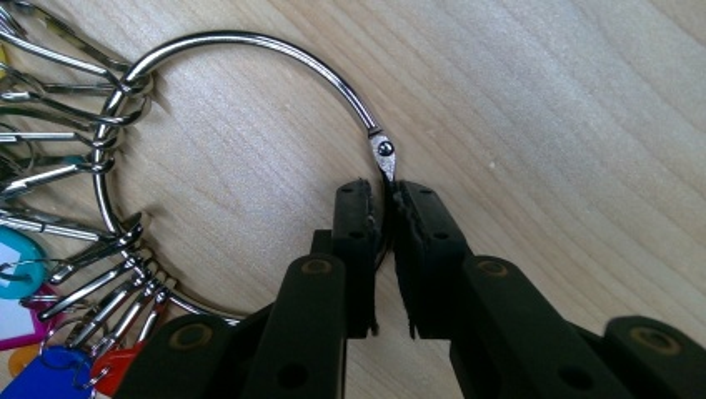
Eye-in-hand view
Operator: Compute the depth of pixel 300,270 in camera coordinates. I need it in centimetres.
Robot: That's 7.0 centimetres.
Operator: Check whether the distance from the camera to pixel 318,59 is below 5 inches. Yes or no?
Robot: yes
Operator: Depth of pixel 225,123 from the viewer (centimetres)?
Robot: The depth is 10.3 centimetres.
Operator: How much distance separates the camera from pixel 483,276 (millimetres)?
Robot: I'd say 69 millimetres.
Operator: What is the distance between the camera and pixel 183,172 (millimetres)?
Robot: The camera is 107 millimetres from pixel 183,172.
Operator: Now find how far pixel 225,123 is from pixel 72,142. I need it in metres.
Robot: ~0.046 metres
